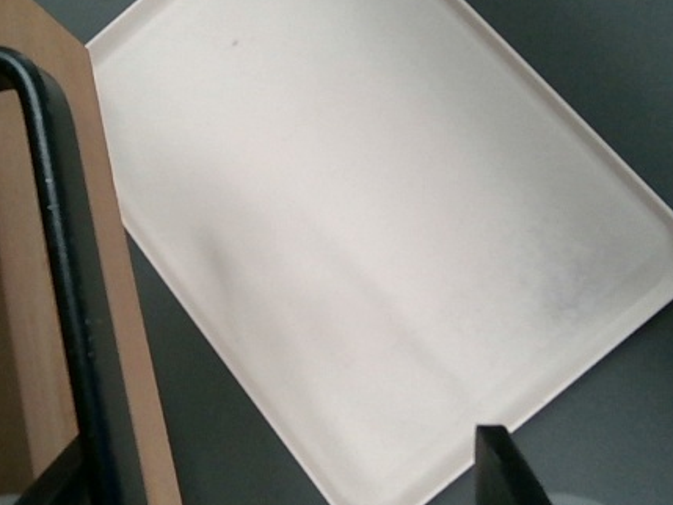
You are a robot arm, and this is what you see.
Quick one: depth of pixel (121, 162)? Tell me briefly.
Close to 41.2 cm.
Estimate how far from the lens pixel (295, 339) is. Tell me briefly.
Maybe 38.4 cm.
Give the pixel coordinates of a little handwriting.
The camera can't see the little handwriting from here.
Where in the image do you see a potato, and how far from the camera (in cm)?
I don't see any potato in this image.
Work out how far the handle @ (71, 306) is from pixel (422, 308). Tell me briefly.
27.1 cm
